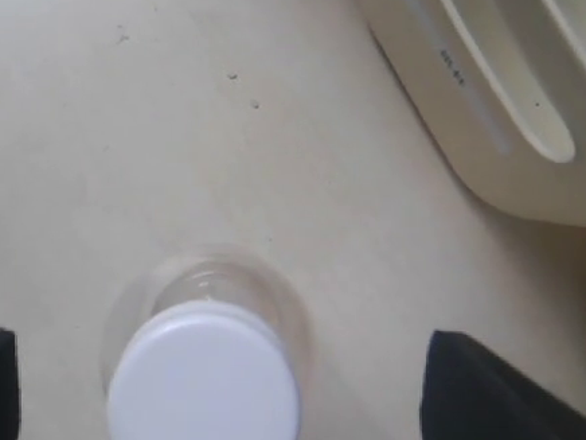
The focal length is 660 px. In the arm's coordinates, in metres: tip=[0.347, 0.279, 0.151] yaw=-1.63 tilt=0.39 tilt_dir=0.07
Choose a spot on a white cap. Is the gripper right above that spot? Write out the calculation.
White cap: pixel (202, 405)
Spot straight below the gripper: (226, 364)
Offset right in the picture ~ -0.005 m
Offset up in the picture ~ -0.008 m
Picture right, in the arm's axes = (cos(yaw), sin(yaw)) = (cos(-1.63), sin(-1.63)) = (-0.059, -0.998)
Picture up, in the arm's axes = (-sin(yaw), cos(yaw)) = (0.998, -0.059)
Move = offset right * picture right + offset up * picture up = -0.005 * (-0.059, -0.998) + (-0.008) * (0.998, -0.059) = (-0.008, 0.005) m
New position = tip + move = (0.347, 0.279) + (-0.008, 0.005) = (0.339, 0.284) m
Distance to move = sqrt((-0.008)**2 + 0.005**2) = 0.009 m
Lined up (within 0.02 m)? 0.009 < 0.02, so yes
